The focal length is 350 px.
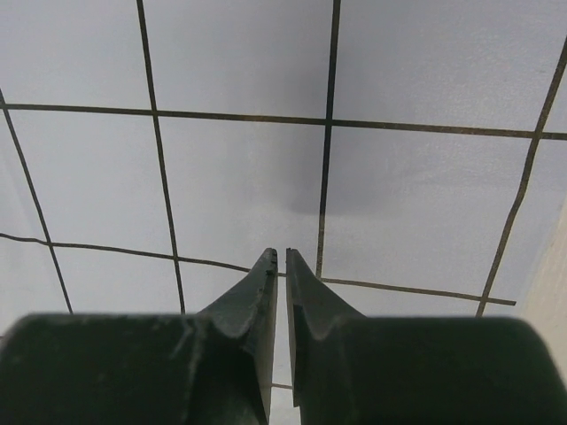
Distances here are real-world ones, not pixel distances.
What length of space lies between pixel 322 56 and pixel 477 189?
3.57 inches

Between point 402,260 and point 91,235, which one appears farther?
point 91,235

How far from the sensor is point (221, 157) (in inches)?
6.85

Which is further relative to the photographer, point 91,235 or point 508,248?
point 91,235

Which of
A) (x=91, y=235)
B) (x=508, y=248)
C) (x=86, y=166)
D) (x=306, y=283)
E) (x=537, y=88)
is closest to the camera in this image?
(x=306, y=283)

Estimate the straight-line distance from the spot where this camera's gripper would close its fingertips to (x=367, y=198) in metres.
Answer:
0.051

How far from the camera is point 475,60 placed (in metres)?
0.134

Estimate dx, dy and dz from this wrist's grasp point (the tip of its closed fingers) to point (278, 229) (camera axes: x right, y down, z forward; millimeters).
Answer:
(-2, -10, 35)

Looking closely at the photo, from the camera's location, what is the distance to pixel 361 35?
139 millimetres

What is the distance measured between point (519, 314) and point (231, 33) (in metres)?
0.196

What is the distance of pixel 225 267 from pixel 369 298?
84mm

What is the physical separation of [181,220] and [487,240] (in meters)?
0.158

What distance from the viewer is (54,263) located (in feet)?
0.748

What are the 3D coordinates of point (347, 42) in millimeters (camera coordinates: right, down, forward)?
(26, -71, 141)

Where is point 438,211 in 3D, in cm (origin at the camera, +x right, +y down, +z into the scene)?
(7.2, -0.2, 16.2)

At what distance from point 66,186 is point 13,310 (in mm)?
128

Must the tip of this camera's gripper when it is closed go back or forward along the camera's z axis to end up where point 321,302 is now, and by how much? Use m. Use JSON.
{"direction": "back", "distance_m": 0.062}

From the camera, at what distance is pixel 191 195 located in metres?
0.187

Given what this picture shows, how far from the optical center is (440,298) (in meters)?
0.181

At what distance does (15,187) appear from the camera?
20.6 centimetres

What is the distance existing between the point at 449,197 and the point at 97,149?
0.595ft

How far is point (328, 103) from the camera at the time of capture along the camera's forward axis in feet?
0.499

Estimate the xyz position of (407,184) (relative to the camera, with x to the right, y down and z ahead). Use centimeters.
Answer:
(5.7, -1.4, 15.9)

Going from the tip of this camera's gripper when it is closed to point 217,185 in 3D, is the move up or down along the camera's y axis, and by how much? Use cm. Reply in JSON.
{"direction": "up", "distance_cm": 3.3}

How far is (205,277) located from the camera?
209mm

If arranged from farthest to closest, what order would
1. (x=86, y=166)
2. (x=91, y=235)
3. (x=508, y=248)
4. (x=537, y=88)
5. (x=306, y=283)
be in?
(x=91, y=235) > (x=86, y=166) > (x=508, y=248) > (x=537, y=88) > (x=306, y=283)

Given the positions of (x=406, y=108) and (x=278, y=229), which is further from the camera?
(x=278, y=229)
